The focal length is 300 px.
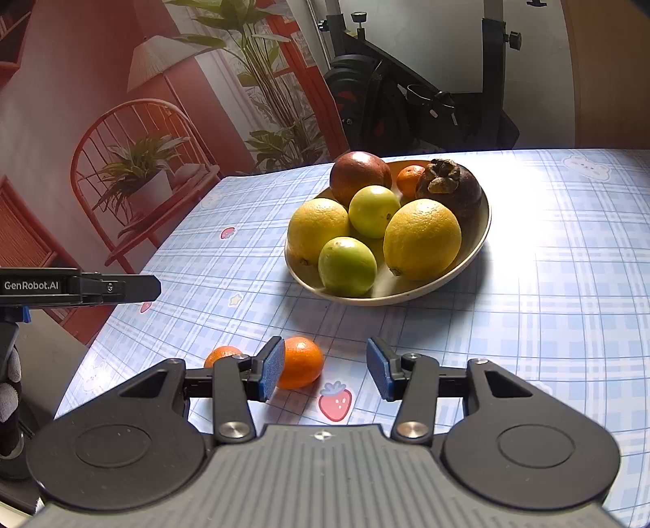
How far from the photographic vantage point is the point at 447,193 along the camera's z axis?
0.697ft

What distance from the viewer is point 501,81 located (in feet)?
1.925

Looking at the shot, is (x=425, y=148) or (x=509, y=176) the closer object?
(x=509, y=176)

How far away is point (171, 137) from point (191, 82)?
0.548ft

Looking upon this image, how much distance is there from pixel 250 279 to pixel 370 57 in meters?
0.905

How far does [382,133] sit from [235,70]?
563 millimetres

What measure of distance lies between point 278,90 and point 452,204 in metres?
0.846

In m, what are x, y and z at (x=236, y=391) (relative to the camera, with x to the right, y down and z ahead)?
(-0.022, 0.032, 0.073)

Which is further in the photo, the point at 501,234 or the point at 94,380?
the point at 94,380

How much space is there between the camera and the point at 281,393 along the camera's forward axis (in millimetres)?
205

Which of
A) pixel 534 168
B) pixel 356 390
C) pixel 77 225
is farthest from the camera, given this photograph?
pixel 77 225

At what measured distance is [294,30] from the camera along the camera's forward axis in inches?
30.52

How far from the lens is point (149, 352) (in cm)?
29.8

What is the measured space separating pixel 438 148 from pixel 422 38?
0.460 meters

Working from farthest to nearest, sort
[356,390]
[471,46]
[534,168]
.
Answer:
[471,46] → [534,168] → [356,390]

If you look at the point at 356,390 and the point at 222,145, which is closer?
the point at 356,390

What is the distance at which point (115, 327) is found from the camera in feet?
1.204

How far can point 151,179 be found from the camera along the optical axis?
28.50 inches

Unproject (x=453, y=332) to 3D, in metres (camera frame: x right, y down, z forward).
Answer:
(0.088, 0.042, 0.188)

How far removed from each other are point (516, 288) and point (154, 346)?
0.355 m

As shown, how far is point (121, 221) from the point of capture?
0.710 m

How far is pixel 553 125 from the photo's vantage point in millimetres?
790

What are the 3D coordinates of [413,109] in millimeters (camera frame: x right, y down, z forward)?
(297, -513, 862)
